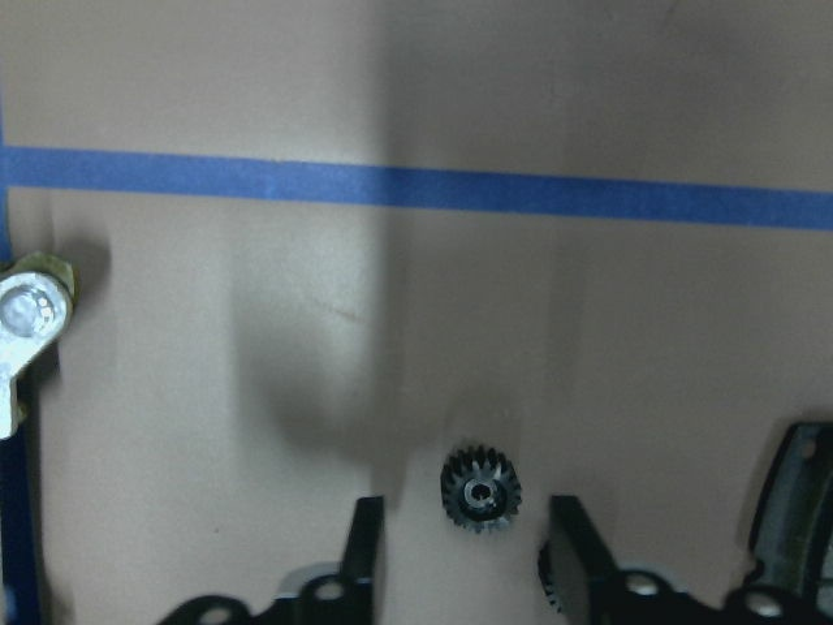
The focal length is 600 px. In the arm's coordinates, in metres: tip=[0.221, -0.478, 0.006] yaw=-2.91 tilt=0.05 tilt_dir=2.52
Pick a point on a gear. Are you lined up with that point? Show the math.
Gear: pixel (480, 488)
Spot straight below the gripper: (464, 517)
Error right in the image ≈ 0.005 m
Error up in the image ≈ 0.008 m
Image right, in the arm's axes = (cos(yaw), sin(yaw)) = (cos(-2.91), sin(-2.91)) = (-0.973, -0.230)
Image up, in the arm's axes = (-sin(yaw), cos(yaw)) = (0.230, -0.973)
Move = error right × image right + error up × image up = 0.005 × (-0.973, -0.230) + 0.008 × (0.230, -0.973) = (-0.003, -0.009) m
New position = tip + move = (0.221, -0.478) + (-0.003, -0.009) = (0.218, -0.487) m
Length of the move = √((-0.003)² + (-0.009)²) = 0.009 m
Lined up (within 0.02 m)? 0.009 < 0.02, so yes
